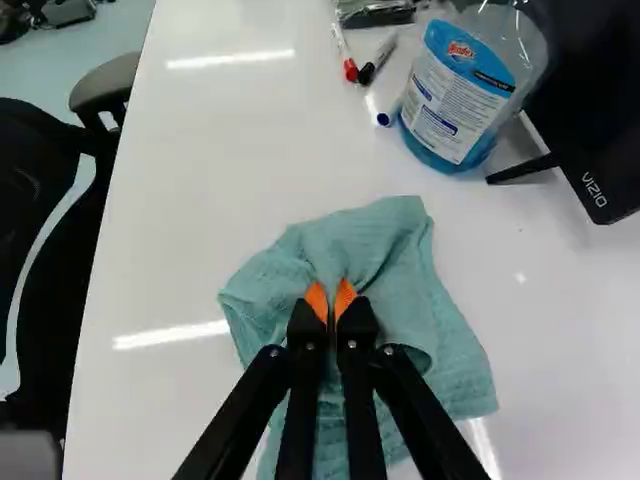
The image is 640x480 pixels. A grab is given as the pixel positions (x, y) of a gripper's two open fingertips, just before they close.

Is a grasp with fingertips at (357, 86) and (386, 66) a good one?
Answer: No

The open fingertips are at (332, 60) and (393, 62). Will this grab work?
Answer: Yes

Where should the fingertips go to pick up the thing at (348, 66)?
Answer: [[334, 52], [395, 52]]

